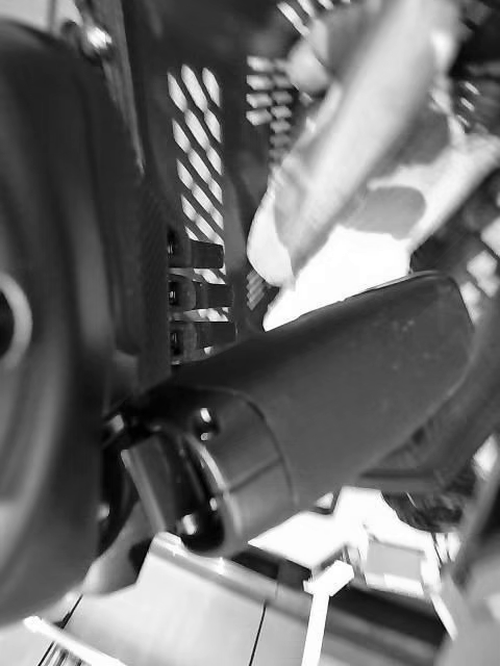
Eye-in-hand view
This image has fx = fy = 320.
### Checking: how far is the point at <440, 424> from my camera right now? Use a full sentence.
The range from the camera to the point at <440, 424> is 26 cm.

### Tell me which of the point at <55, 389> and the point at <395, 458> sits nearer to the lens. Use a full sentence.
Looking at the point at <55, 389> and the point at <395, 458>, what sits nearer the lens is the point at <55, 389>.

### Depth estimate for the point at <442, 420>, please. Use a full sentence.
The depth of the point at <442, 420> is 26 cm.

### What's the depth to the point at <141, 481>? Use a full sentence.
From the lens, the point at <141, 481> is about 5 cm away.

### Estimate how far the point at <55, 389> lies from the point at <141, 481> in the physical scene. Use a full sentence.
The point at <141, 481> and the point at <55, 389> sit about 2 cm from each other.

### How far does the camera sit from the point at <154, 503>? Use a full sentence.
The camera sees the point at <154, 503> at a depth of 5 cm.

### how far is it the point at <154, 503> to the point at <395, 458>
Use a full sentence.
The Euclidean distance from the point at <154, 503> to the point at <395, 458> measures 30 cm.

